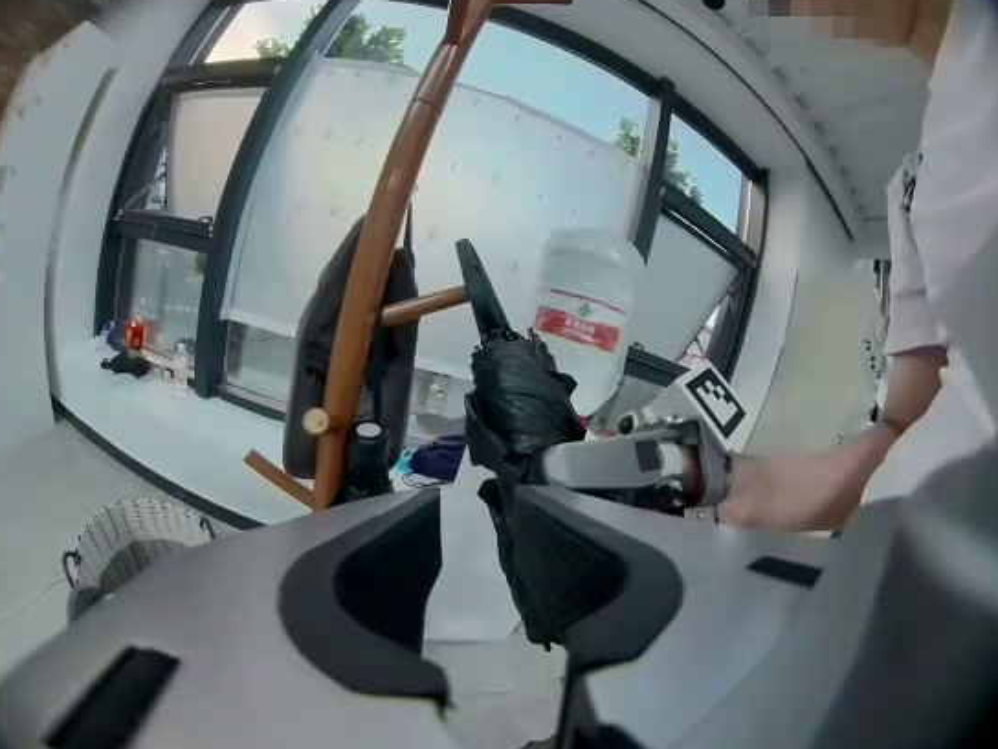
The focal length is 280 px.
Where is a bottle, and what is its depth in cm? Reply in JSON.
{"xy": [589, 276], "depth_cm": 55.7}
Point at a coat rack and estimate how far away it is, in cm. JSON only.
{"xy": [433, 100], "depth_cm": 19.6}
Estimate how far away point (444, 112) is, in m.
0.956
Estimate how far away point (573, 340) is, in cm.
57.6
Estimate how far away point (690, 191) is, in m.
1.167
